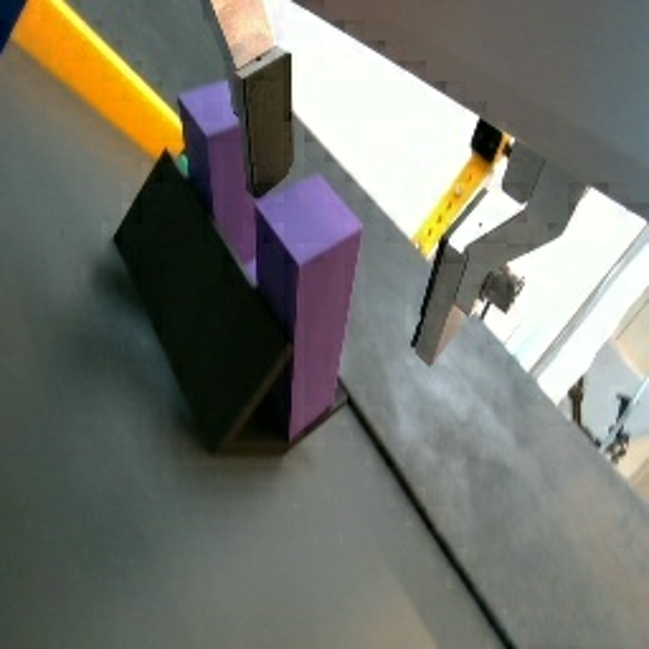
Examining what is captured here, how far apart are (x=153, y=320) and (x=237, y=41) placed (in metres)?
0.108

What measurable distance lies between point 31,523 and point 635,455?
15.007 ft

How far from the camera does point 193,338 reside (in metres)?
0.181

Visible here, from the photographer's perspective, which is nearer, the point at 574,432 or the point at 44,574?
the point at 44,574

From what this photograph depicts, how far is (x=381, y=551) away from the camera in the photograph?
0.238 m

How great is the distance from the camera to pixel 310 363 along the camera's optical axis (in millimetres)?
180

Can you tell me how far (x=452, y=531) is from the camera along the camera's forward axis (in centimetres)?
33.8

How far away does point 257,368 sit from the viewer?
0.533 feet

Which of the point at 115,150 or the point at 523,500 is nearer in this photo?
the point at 115,150

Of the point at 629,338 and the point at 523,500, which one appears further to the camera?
the point at 629,338

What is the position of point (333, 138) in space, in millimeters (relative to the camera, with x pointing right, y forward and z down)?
(27, 651, -233)

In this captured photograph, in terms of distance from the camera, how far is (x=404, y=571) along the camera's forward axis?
0.804ft

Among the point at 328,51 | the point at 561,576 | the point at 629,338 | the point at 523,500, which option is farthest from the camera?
the point at 629,338

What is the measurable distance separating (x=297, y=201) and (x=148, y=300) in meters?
0.093

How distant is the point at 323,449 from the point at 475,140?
441 mm

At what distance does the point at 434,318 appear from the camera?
0.374 ft

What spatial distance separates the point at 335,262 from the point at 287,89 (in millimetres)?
50

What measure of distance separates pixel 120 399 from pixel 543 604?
34.3cm

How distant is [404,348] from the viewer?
0.432 meters

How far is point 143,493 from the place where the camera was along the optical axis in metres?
0.125

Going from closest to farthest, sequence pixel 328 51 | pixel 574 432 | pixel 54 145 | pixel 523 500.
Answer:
1. pixel 54 145
2. pixel 523 500
3. pixel 574 432
4. pixel 328 51

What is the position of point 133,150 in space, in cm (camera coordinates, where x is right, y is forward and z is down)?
(-16.8, 36.1, -12.1)

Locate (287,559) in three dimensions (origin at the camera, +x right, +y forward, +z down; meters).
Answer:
(-0.012, 0.162, 0.071)
